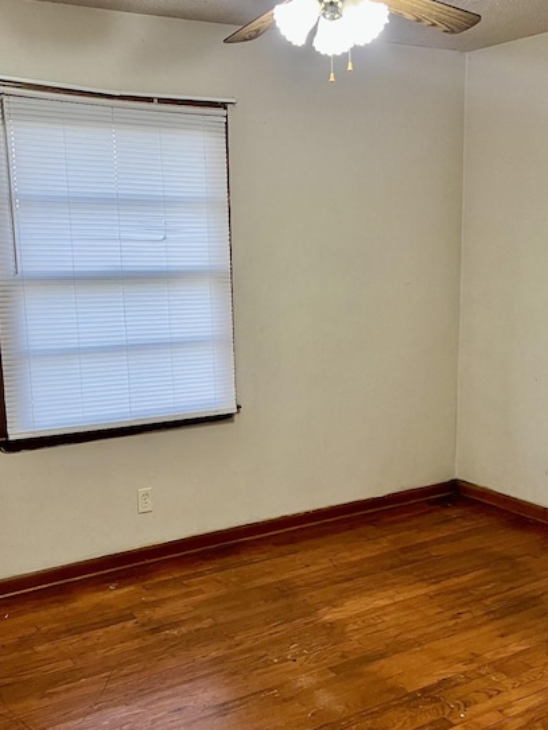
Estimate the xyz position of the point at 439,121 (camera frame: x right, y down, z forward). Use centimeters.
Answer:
(93, -136, 442)

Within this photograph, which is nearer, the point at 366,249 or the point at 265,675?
the point at 265,675

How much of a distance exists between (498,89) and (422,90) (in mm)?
412

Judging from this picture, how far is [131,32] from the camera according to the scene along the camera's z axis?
3509mm

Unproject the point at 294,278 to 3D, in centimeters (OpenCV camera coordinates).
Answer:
(10, -45, 403)

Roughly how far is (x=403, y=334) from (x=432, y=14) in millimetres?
2246

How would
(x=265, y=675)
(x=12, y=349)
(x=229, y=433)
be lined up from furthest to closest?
1. (x=229, y=433)
2. (x=12, y=349)
3. (x=265, y=675)

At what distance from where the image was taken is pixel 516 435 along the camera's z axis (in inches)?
172

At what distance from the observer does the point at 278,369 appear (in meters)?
4.03

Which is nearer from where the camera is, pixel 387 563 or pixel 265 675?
pixel 265 675

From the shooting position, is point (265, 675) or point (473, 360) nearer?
point (265, 675)

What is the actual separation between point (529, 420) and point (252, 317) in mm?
1657

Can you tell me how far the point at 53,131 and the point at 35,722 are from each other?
2.32 metres

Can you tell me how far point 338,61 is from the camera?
4.04 m

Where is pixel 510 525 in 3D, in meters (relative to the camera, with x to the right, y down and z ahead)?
(1.30, 0.89, 4.23)

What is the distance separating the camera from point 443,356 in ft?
15.2

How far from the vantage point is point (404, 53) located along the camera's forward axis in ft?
13.9

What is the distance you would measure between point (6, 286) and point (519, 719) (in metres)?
2.56

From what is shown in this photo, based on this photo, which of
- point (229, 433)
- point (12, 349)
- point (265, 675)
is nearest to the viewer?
point (265, 675)

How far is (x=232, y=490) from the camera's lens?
13.1 feet

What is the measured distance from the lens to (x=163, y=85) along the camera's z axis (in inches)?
142

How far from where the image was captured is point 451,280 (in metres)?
4.60

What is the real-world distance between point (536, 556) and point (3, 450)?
257cm
